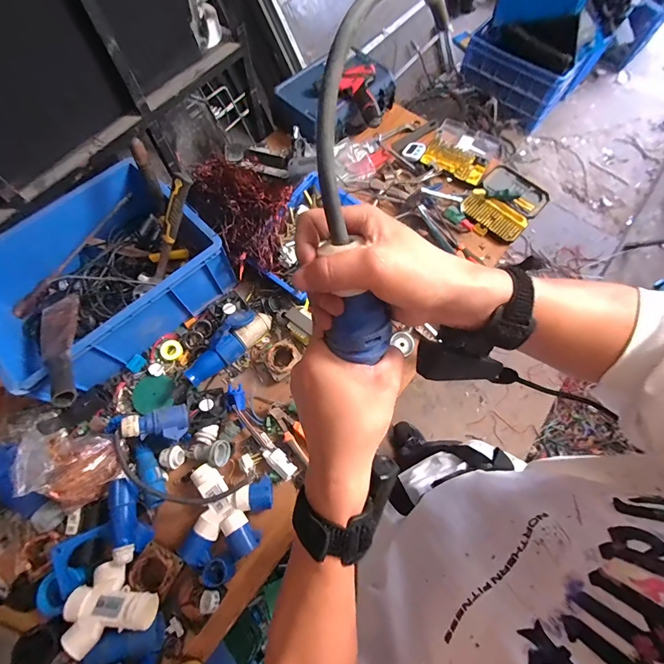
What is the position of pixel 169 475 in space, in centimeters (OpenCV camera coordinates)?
(-34.9, 30.8, 75.2)

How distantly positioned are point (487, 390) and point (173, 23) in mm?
1633

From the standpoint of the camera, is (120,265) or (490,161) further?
(490,161)

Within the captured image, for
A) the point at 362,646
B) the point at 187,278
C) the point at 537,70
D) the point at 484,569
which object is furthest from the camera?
the point at 537,70

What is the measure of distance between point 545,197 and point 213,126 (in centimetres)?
121.7

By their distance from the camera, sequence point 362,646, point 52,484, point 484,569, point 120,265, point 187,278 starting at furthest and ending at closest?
point 120,265 > point 187,278 > point 52,484 > point 362,646 > point 484,569

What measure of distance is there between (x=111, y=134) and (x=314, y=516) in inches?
41.01

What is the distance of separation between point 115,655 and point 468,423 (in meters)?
1.36

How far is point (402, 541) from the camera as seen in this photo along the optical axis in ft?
1.38

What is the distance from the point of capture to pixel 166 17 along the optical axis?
85.9 centimetres

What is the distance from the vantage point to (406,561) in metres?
0.38

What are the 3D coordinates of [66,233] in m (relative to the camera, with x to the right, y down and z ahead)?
(-0.685, -0.254, 0.904)

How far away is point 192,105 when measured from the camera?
1275 millimetres

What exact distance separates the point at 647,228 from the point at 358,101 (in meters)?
2.12

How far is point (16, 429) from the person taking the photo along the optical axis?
29.70 inches

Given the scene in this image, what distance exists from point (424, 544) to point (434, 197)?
929 millimetres

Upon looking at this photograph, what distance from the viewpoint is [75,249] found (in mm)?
893

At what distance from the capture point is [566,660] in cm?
19.5

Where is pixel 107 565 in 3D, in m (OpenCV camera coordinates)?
(-0.408, 0.426, 0.638)

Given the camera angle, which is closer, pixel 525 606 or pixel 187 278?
pixel 525 606

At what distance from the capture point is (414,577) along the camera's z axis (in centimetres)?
35.4

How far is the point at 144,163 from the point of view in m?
0.74

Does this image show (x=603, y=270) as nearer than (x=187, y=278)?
No
